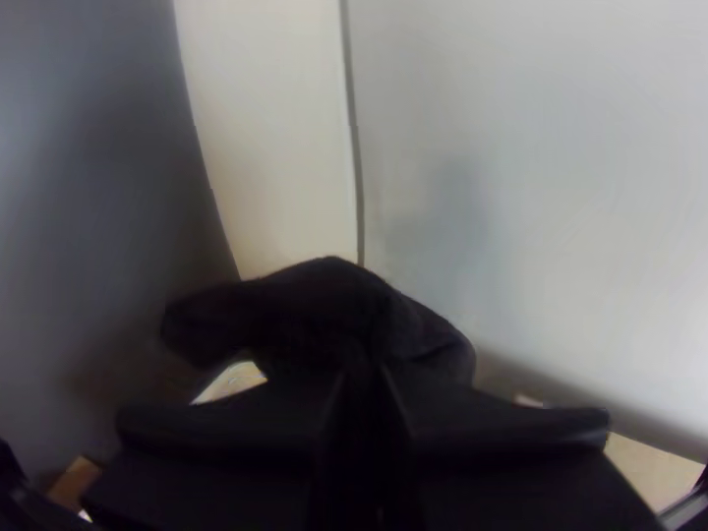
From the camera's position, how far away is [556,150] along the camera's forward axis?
0.334m

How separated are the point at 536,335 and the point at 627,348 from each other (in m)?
0.165

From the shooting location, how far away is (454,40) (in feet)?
1.082

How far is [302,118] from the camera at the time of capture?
22.13 inches

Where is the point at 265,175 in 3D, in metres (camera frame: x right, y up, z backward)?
(-0.199, 0.203, -0.730)

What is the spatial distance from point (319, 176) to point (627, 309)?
0.570m

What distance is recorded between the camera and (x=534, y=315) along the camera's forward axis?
48.1 cm

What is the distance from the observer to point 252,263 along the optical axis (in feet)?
3.353

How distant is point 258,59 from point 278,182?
273 millimetres

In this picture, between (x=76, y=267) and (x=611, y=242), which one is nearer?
(x=611, y=242)

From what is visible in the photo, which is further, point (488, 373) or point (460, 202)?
point (488, 373)

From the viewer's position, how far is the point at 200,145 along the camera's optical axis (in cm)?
84.0

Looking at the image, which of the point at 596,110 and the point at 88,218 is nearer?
the point at 596,110

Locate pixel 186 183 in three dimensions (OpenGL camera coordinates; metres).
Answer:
(-0.468, 0.230, -0.847)

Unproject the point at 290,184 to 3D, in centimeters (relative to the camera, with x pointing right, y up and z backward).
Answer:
(-13.3, 17.0, -69.1)

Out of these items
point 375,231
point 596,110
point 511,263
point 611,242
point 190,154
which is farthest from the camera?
point 190,154

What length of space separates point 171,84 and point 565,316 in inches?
39.07

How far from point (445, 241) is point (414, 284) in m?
0.130

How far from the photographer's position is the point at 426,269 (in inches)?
22.89

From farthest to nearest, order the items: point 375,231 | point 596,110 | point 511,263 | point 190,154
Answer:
1. point 190,154
2. point 375,231
3. point 511,263
4. point 596,110

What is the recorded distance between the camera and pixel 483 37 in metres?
0.307

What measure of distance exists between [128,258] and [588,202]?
3.181ft

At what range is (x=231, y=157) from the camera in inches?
30.54
